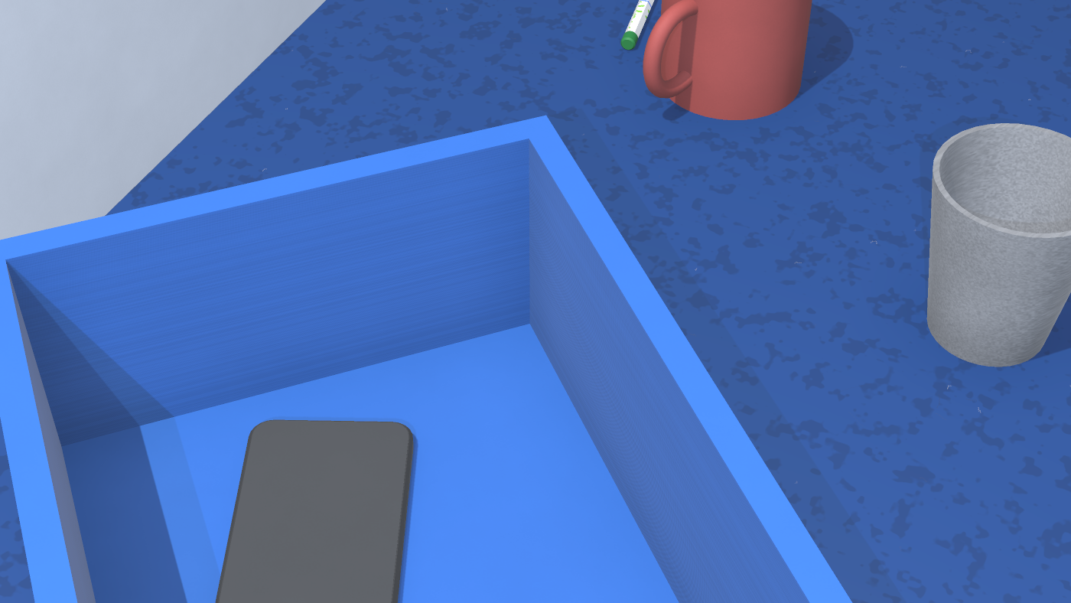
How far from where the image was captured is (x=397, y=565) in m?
0.70

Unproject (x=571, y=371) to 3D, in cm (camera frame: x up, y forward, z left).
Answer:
(-3.3, 77.3, -1.7)

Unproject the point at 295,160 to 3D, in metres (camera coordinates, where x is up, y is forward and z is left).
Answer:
(0.080, 0.924, 0.135)

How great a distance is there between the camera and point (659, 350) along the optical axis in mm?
645

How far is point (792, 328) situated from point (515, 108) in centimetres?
23.2

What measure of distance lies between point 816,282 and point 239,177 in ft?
1.06

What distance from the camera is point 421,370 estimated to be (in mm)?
800

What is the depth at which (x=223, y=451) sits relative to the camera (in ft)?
2.50

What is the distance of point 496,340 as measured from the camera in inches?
32.11

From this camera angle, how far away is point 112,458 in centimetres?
75.9

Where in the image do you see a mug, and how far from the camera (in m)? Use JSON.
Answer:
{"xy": [728, 55], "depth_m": 0.921}

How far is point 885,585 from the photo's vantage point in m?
0.71

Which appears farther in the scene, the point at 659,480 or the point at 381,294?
the point at 381,294

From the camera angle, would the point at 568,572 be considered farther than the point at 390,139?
No

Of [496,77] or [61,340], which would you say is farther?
[496,77]

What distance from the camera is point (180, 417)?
77.8cm

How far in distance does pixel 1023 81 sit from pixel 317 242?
18.45 inches

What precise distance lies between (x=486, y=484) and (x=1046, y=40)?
491 mm
